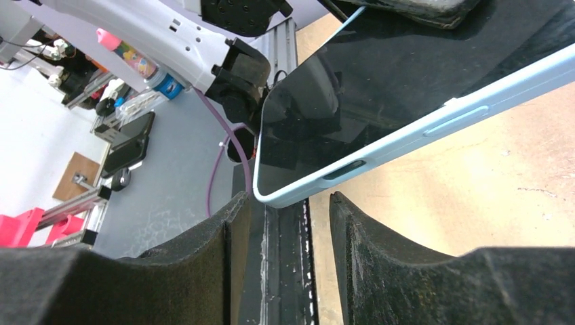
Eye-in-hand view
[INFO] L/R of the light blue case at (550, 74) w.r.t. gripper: Right
